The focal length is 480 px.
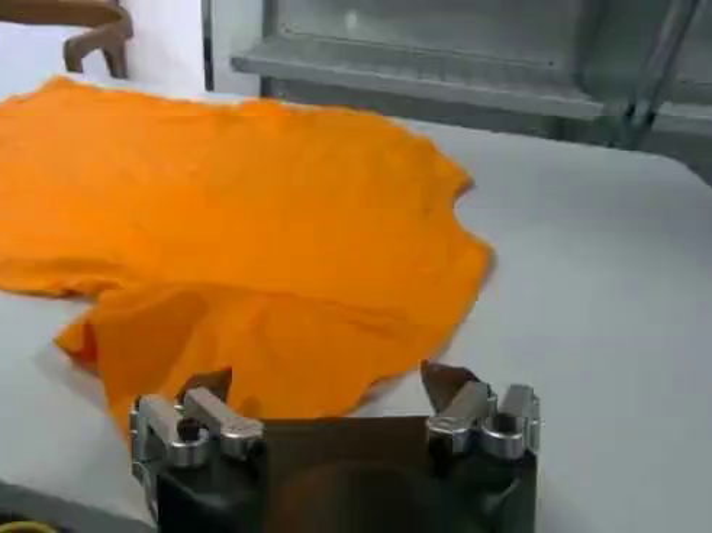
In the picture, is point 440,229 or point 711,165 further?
point 711,165

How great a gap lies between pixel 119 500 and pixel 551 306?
0.912 feet

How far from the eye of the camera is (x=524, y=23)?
54.66 inches

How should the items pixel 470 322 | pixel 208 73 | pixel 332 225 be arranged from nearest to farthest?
pixel 470 322
pixel 332 225
pixel 208 73

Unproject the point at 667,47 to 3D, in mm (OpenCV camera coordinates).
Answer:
(596, -421, 971)

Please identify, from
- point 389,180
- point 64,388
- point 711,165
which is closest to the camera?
point 64,388

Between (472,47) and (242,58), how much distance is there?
0.68 metres

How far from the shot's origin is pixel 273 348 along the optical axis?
0.25m

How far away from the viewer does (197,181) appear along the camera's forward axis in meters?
0.42

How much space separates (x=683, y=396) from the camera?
0.901ft

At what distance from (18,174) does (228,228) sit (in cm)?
20.8

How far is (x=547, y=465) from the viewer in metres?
0.22

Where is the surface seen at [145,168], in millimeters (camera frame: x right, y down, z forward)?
(-197, -92, 437)

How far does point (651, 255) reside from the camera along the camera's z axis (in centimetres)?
41.1

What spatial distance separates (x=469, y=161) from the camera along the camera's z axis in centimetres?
55.1

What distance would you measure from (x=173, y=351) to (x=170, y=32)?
1.89 m

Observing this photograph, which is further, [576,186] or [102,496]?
[576,186]

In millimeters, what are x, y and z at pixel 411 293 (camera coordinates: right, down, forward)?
(35, 18, 319)

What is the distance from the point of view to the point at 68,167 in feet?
1.38

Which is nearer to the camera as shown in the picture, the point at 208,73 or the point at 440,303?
the point at 440,303

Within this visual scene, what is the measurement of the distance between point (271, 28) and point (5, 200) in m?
1.32

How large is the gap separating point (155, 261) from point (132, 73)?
1896 mm

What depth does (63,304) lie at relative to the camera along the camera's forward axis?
0.27m
